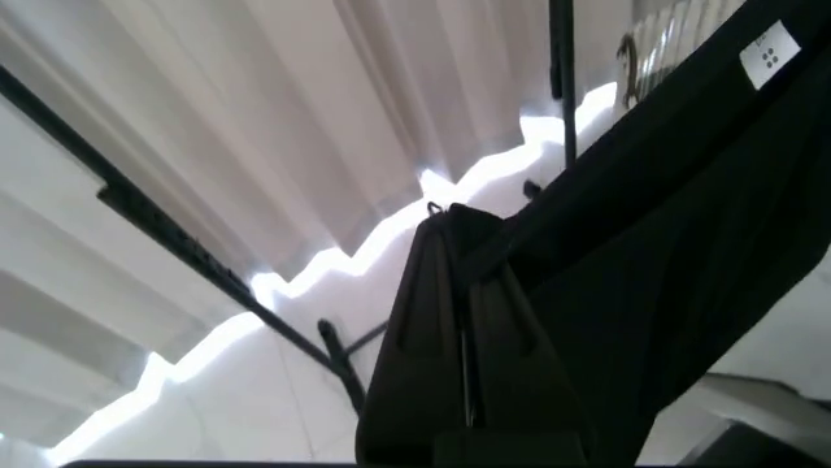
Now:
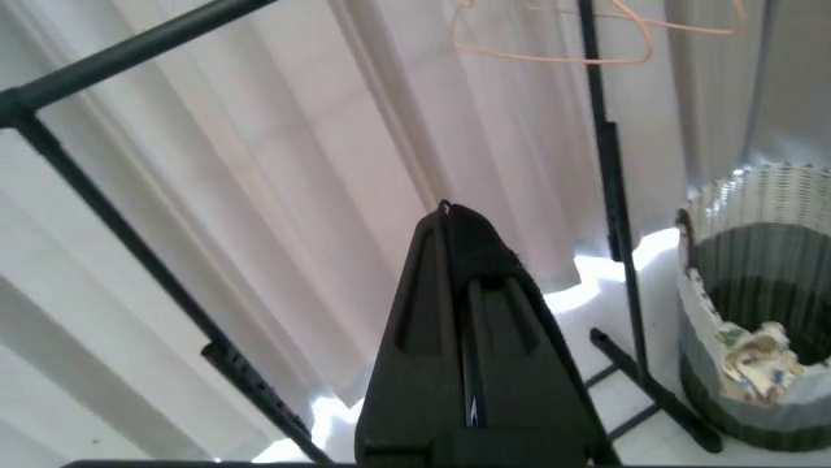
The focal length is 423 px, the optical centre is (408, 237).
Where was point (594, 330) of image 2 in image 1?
[527, 183]
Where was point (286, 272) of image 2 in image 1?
[199, 130]
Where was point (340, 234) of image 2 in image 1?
[259, 84]
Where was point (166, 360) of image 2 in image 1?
[71, 236]
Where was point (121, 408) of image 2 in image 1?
[26, 291]
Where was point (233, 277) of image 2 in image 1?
[134, 136]
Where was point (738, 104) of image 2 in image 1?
out of view
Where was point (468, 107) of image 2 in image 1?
out of view
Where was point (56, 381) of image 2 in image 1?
out of view
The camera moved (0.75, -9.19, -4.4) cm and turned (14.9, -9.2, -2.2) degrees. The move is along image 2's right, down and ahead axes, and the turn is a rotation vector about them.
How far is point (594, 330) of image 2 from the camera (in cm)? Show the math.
In image 1: (527, 183)
Lens distortion: small
With the camera's turn undone = (527, 183) rotated by (-14.9, 9.2, 2.2) degrees = (605, 300)
Disparity in y = 300 − 330 = -30 px
Pixels from centre = 300 − 237 = 63 px
Depth = (focal length × move down − pixels from centre × move ahead) ÷ disparity = (423 × (-9.19) − 63 × (-4.4)) ÷ (-30) = (-3887.37 − (-277.2)) ÷ (-30) = -3610.17 ÷ (-30) = 120.3 cm
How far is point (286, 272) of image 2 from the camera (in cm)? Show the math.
In image 1: (199, 130)
Lens distortion: small
With the camera's turn undone = (199, 130) rotated by (-14.9, 9.2, 2.2) degrees = (285, 239)
Disparity in y = 239 − 272 = -33 px
Pixels from centre = 239 − 237 = 2 px
Depth = (focal length × move down − pixels from centre × move ahead) ÷ disparity = (423 × (-9.19) − 2 × (-4.4)) ÷ (-33) = (-3887.37 − (-8.8)) ÷ (-33) = -3878.57 ÷ (-33) = 117.5 cm
